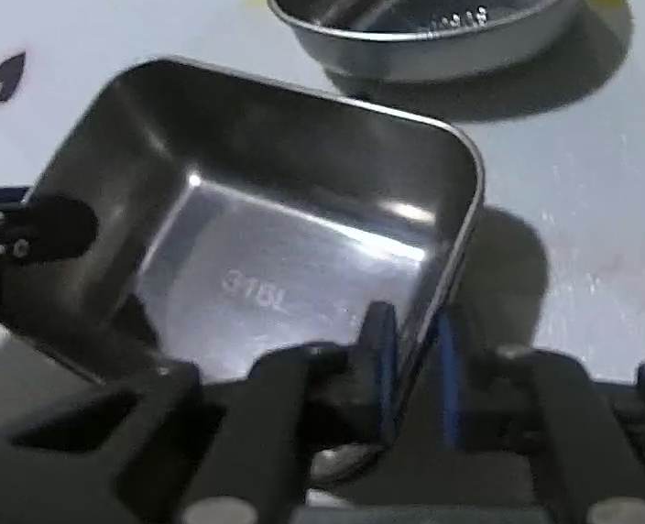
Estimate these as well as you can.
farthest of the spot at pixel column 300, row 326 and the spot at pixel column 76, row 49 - The spot at pixel column 76, row 49.
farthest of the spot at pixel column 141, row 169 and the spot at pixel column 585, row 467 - The spot at pixel column 141, row 169.
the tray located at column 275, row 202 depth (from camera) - 8.4 inches.
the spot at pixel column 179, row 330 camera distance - 8.3 inches.
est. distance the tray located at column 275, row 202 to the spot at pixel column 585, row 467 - 6.3 inches.
